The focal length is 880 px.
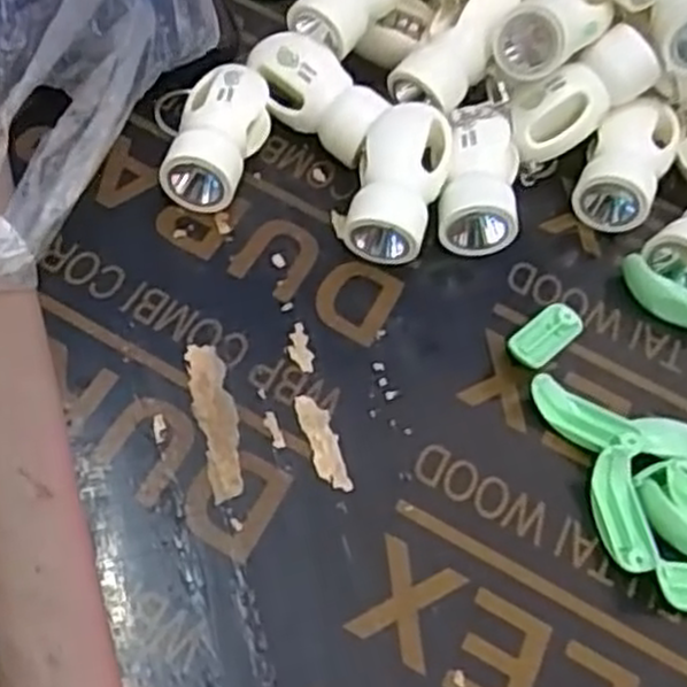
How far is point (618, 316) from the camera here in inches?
14.78

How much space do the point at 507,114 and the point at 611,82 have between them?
0.054m

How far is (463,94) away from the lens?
1.280 feet

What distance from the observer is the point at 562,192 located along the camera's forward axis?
40.5 cm

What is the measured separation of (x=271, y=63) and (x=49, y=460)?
0.637 ft

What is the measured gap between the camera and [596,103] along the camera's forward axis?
39.3cm

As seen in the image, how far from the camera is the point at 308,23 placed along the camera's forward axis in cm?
37.0

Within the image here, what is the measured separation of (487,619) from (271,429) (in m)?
0.093

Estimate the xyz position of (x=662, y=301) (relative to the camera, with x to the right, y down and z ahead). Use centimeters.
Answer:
(12.4, -1.7, 37.3)

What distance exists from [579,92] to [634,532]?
0.603ft

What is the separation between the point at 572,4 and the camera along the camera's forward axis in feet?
1.240

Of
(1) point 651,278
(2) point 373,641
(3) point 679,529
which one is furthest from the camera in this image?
(1) point 651,278

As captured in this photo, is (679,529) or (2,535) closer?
(2,535)

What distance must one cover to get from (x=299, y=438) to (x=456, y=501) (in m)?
0.058

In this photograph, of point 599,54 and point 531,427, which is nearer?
point 531,427

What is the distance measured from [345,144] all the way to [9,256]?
5.84 inches

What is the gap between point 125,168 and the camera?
352 millimetres

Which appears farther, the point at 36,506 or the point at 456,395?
the point at 456,395

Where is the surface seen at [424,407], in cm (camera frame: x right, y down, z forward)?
(2.8, 2.3, 32.9)

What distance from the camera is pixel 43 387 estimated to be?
279mm

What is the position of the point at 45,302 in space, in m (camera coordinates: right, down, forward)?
(-0.109, -0.015, 0.310)

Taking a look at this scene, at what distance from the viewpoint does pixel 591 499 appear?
0.322 m

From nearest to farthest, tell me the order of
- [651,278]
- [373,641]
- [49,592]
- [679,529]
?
[49,592], [373,641], [679,529], [651,278]
